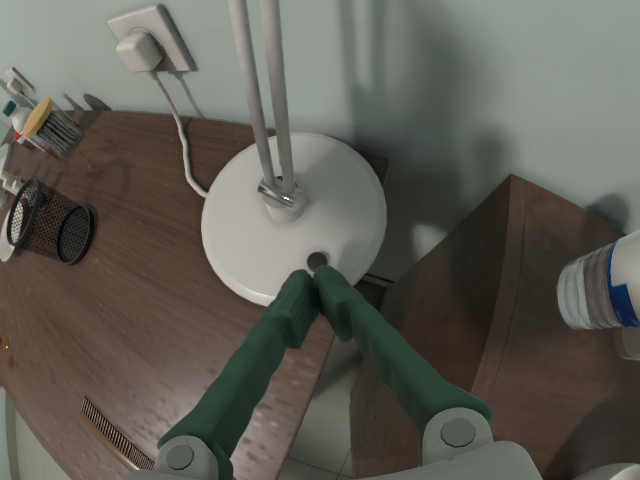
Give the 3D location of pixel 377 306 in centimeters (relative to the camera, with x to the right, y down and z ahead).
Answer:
(20.2, 23.4, 95.4)

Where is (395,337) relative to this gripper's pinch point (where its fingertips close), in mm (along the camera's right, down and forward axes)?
(31, 6, -73)

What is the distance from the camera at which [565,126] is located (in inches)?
5.58

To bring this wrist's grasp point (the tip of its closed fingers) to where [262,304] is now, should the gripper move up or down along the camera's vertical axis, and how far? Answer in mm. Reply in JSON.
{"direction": "down", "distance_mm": 21}

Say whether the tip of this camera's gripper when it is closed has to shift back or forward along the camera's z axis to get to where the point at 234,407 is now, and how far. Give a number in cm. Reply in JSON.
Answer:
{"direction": "back", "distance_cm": 8.9}

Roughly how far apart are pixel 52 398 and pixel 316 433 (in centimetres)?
85.8

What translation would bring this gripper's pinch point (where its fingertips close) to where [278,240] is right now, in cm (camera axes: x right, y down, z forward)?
(-3.1, -3.1, 5.3)

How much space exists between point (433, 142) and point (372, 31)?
0.12m

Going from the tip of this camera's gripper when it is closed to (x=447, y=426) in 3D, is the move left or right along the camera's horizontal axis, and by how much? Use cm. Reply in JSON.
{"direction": "right", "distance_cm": 3.5}

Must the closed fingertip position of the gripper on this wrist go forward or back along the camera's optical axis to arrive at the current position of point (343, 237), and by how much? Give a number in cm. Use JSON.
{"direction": "forward", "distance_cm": 5.0}

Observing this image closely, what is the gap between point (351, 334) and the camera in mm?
136

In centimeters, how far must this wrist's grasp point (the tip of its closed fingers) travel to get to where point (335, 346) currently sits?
82.7

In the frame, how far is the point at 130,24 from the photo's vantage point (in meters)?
0.17

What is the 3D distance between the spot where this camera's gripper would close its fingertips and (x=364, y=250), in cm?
6.5

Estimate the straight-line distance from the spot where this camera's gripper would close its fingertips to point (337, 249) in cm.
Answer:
5.6

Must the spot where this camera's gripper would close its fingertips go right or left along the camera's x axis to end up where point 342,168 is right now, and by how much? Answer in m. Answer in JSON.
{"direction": "right", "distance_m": 0.022}

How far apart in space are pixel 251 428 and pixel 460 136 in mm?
312

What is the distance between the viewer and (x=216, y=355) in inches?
8.77

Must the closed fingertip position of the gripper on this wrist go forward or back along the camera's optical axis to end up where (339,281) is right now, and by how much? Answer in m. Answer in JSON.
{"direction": "back", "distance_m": 0.021}

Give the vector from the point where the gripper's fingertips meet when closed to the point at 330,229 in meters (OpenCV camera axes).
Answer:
(0.011, -0.040, 0.052)
